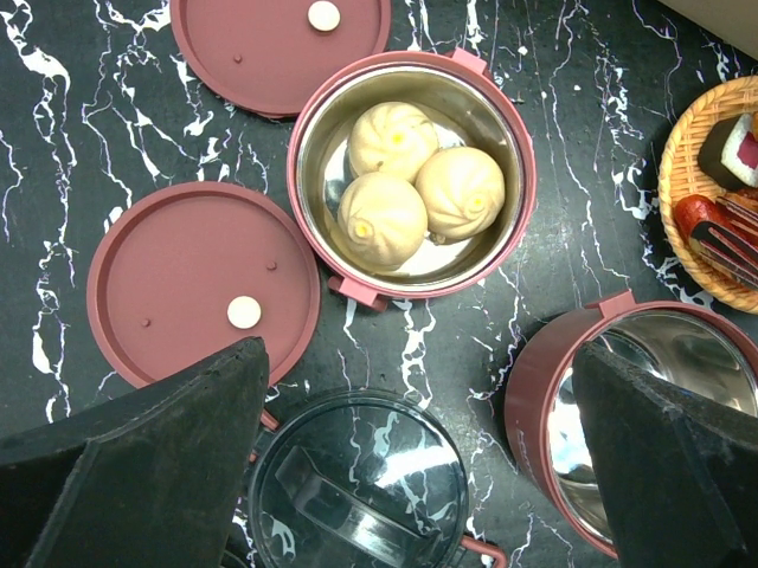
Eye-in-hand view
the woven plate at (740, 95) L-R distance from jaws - right: 9.2 inches
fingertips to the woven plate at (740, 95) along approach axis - 10.6 inches
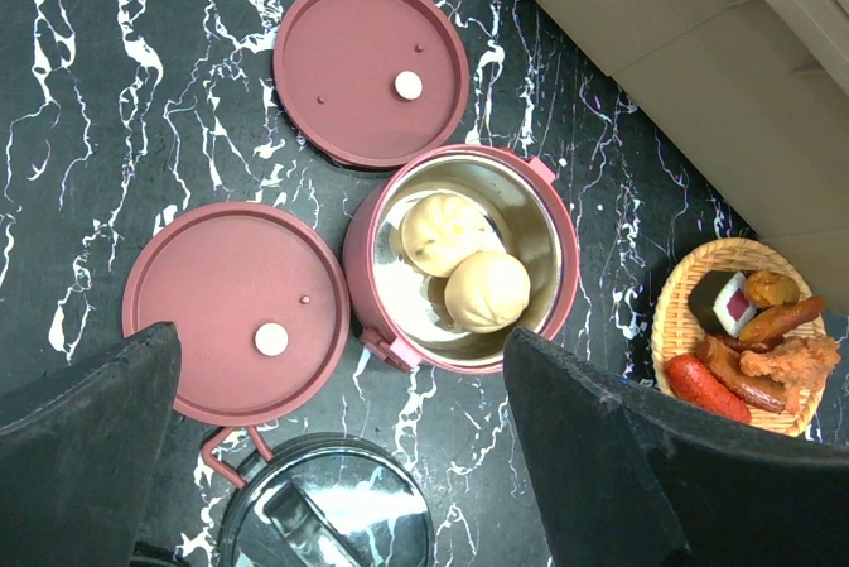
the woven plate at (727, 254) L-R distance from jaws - right: 12.5 inches
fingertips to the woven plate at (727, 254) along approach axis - 8.4 inches
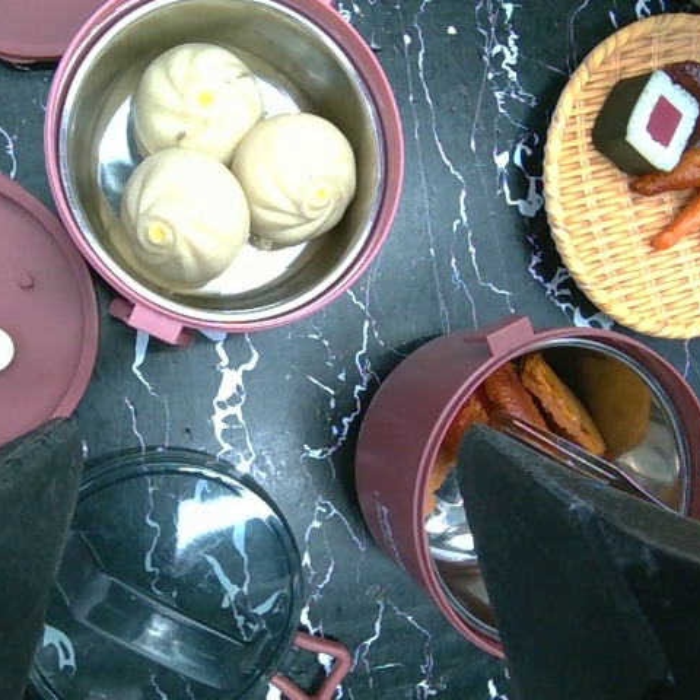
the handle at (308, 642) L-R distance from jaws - right: 0.7 inches
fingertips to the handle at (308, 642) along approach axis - 0.6 inches
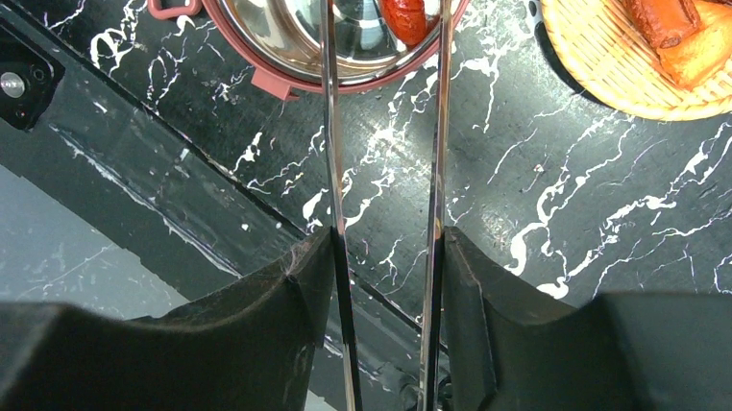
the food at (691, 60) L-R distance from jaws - right: 7.1 inches
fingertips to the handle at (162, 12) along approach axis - 8.1 inches
